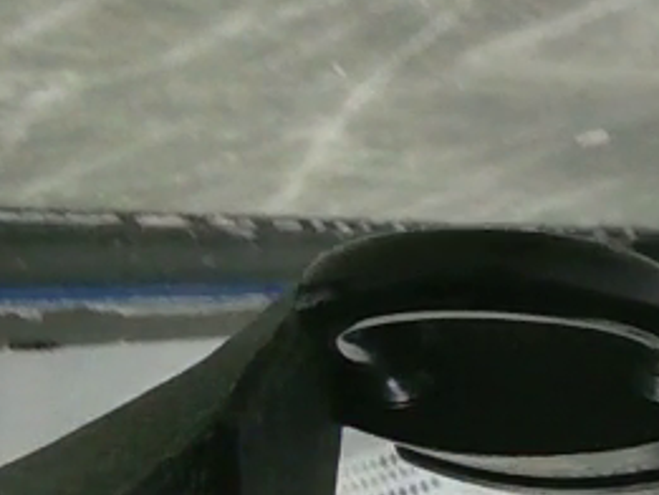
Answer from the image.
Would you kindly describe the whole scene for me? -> A grey surface with pale streaks fills the upper part of the photo, and below it run a dark edge and a blue stripe. A dark, rounded, glossy shape takes up much of the lower right, with a dark arm-like part reaching to the lower left. White areas show around it, including a patch with small grey dots near the bottom.
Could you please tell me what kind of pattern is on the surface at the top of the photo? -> Pale, diagonal marble-like streaks
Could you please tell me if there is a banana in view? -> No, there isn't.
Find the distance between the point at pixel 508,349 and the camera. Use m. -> 0.138 metres
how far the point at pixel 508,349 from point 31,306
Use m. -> 0.265 metres
